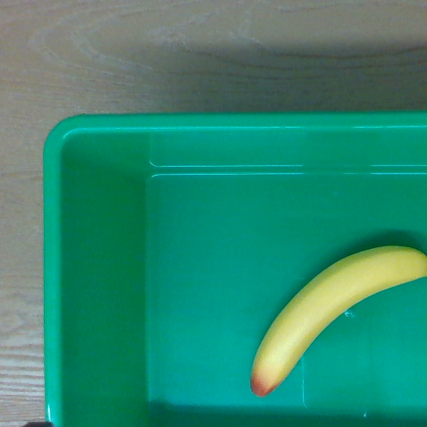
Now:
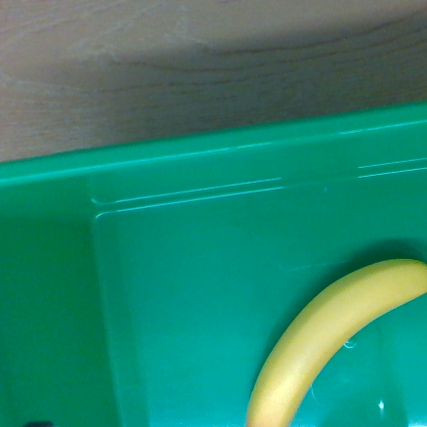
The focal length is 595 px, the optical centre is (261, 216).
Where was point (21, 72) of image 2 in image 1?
[104, 48]
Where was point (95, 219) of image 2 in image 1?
[150, 179]
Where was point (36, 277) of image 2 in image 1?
[101, 216]
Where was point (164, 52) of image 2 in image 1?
[227, 46]
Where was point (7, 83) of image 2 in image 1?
[92, 55]
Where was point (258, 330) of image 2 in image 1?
[273, 292]
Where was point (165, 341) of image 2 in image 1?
[193, 290]
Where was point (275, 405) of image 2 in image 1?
[279, 354]
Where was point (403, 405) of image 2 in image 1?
[387, 373]
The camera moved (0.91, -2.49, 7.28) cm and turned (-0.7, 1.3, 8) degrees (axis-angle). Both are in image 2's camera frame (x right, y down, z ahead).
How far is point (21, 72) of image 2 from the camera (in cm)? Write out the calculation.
In image 1: (104, 48)
Lens distortion: small
Corrected for the turn = (104, 48) rotated by (0.7, -1.3, -8) degrees = (66, 64)
Disparity in x = 66 − 21 = 45 px
Pixels from centre = 66 − 261 = -195 px
Depth = (focal length × move right − pixels from centre × move ahead) / disparity = (595 × 0.91 − (-195) × 7.28) / 45 = (541.45 − (-1419.6)) / 45 = 1961.05 / 45 = 43.6 cm
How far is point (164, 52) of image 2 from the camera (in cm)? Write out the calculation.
In image 1: (227, 46)
Lens distortion: small
Corrected for the turn = (227, 46) rotated by (0.7, -1.3, -8) degrees = (189, 45)
Disparity in x = 189 − 164 = 25 px
Pixels from centre = 189 − 261 = -72 px
Depth = (focal length × move right − pixels from centre × move ahead) / disparity = (595 × 0.91 − (-72) × 7.28) / 25 = (541.45 − (-524.16)) / 25 = 1065.61 / 25 = 42.6 cm
